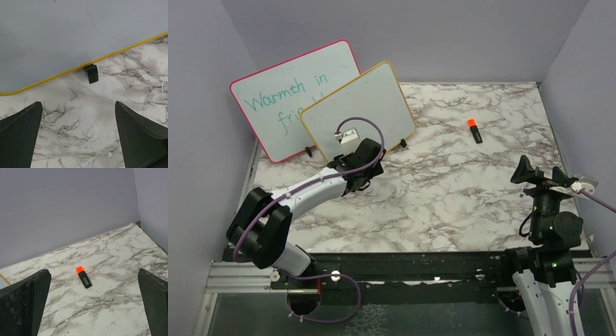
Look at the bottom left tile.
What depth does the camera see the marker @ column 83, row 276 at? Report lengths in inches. 21.0 in
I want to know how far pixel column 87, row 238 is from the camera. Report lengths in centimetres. 76.5 cm
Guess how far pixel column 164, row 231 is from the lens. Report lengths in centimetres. 55.1 cm
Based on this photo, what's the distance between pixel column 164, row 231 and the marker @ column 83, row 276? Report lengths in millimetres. 347 mm
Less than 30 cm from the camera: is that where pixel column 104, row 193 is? No
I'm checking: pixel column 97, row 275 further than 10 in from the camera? Yes
